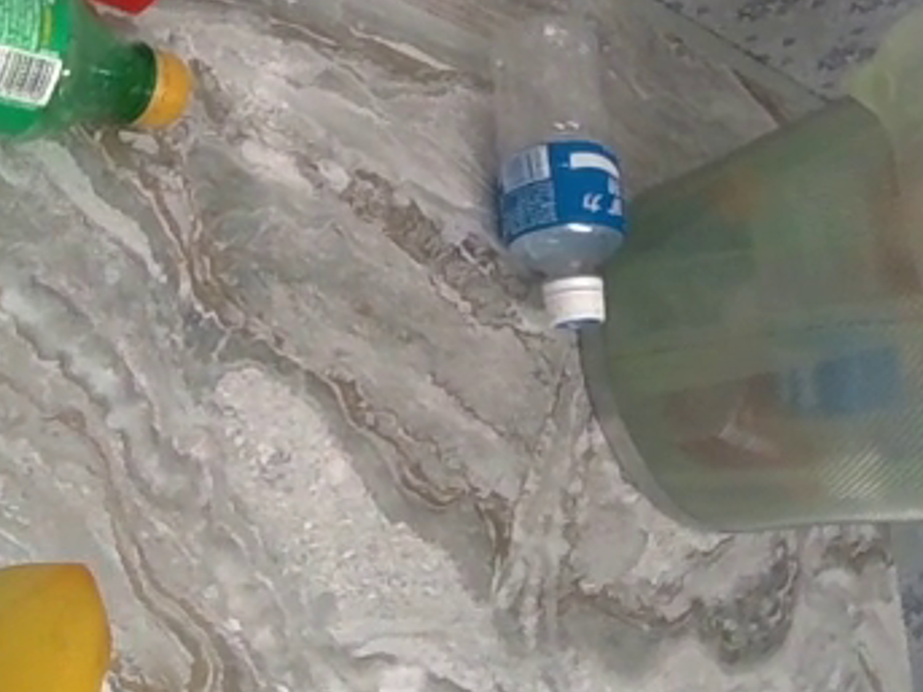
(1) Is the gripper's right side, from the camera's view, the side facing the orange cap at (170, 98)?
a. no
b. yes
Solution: a
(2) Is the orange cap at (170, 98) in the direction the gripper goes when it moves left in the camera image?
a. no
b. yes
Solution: b
